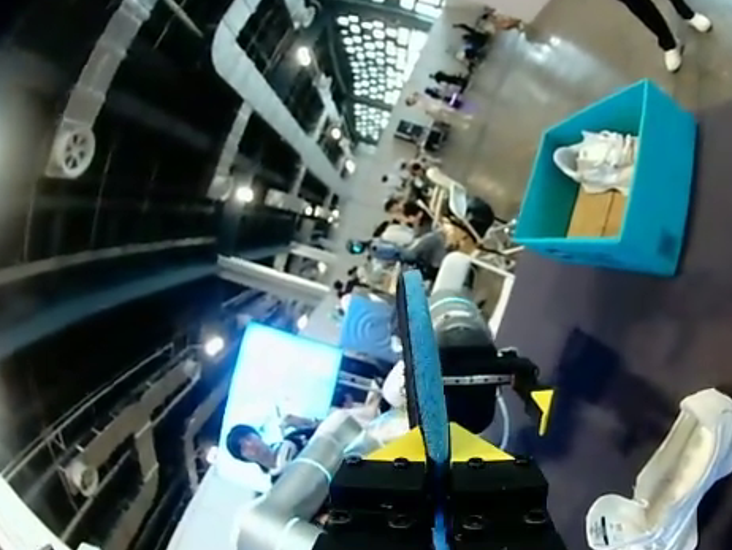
What distance is point (360, 248) from the camera at?
[A] 3.73 m
[B] 8.06 m
[C] 17.43 m
[D] 1.72 m
A

Work out whether point (621, 76) or point (243, 89) is the more distant one.
[A] point (243, 89)
[B] point (621, 76)
A

In the actual world, point (360, 248) is how far from point (414, 34)?
[A] 5.55 m
[B] 2.55 m
A

Find which of point (414, 34) and point (273, 213) lies farther from the camera.
[A] point (414, 34)
[B] point (273, 213)
B

Compare the depth of point (705, 446) and point (606, 80); which is closer to the camera?
[A] point (606, 80)
[B] point (705, 446)
B

Not the pixel distance, the real one: how far is point (273, 213) from point (606, 80)?
[A] 7.30 m
[B] 3.39 m
[C] 15.70 m
[D] 33.77 m
A

